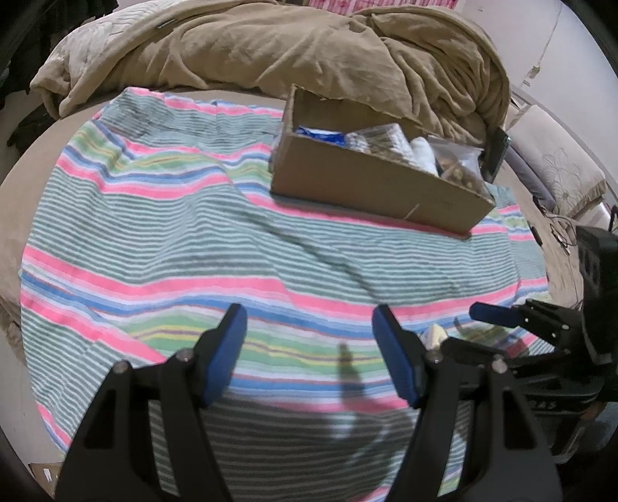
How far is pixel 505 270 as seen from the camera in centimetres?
24.3

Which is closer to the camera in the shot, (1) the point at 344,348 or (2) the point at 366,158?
(1) the point at 344,348

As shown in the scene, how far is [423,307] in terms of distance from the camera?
0.634 ft

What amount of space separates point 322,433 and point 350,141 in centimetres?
26.5

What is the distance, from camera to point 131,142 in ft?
0.692

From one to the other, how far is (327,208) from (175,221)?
13.5cm

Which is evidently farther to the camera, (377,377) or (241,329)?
(377,377)

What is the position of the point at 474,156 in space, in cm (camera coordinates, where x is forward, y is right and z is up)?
(20.8, 19.4, 10.7)

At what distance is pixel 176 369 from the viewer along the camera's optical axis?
6.3cm

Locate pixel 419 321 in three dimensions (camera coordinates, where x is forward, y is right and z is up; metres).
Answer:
(0.187, 0.100, -0.064)

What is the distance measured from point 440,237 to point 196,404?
0.266 metres

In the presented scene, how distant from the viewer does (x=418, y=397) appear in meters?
0.059

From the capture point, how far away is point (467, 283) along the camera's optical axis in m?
0.214

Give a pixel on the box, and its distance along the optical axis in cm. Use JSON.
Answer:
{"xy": [371, 185], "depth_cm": 19.9}

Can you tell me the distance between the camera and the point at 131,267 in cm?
14.9

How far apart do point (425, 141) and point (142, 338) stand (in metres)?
0.326

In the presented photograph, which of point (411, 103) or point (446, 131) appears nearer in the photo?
point (411, 103)

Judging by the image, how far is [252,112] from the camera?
26.8cm
